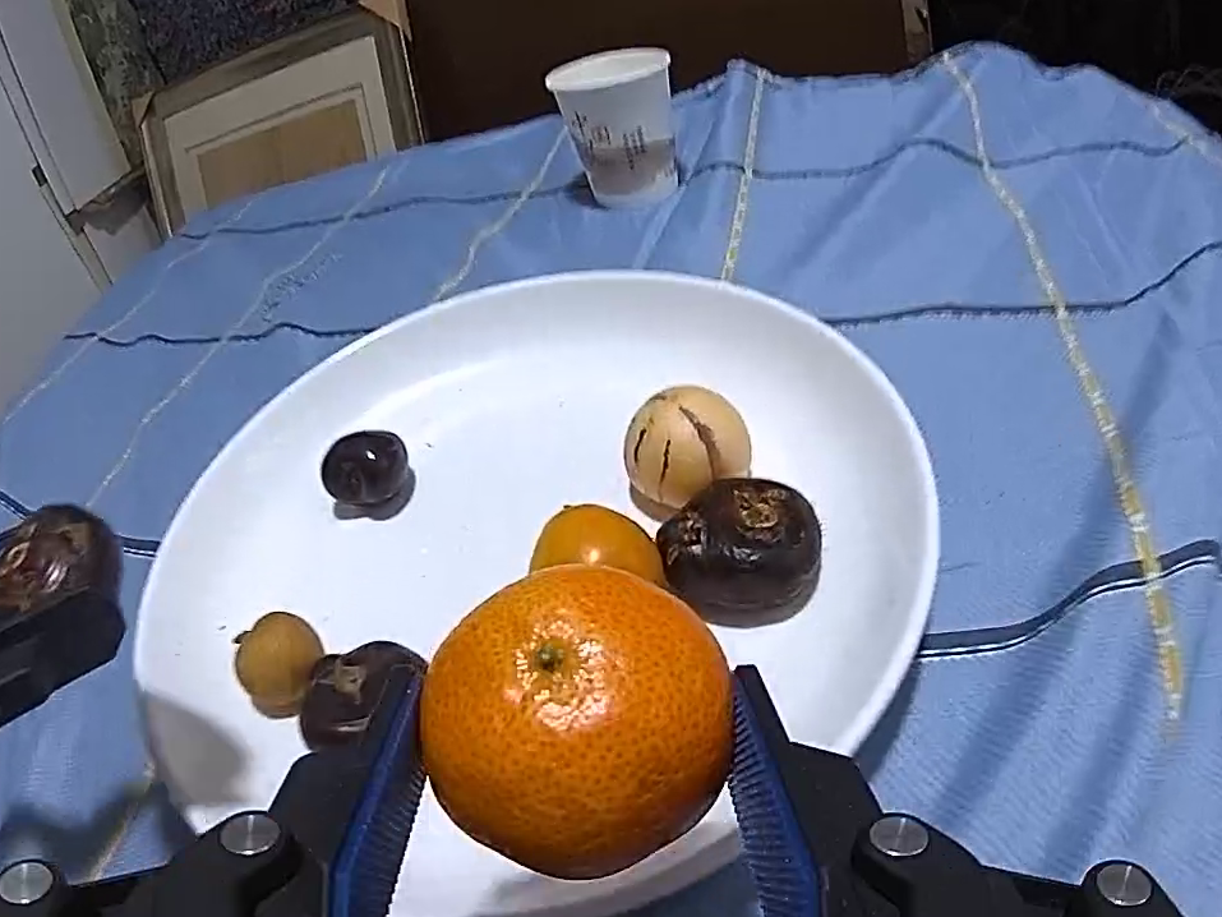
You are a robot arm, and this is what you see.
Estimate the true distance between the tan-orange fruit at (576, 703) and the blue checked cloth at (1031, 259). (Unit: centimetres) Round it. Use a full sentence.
distance from the tan-orange fruit at (576, 703) to the blue checked cloth at (1031, 259) is roughly 34 centimetres
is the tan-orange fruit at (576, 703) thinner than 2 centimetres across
No.
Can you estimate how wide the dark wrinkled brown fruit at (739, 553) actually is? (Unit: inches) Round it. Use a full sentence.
The real width of the dark wrinkled brown fruit at (739, 553) is roughly 2 inches.
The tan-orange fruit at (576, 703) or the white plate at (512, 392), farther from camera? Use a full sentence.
Ranking the tan-orange fruit at (576, 703) and the white plate at (512, 392) by depth, the farther comes out as the white plate.
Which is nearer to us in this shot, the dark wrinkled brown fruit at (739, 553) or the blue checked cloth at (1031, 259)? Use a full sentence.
Looking at the dark wrinkled brown fruit at (739, 553) and the blue checked cloth at (1031, 259), the camera sits closer to the dark wrinkled brown fruit.
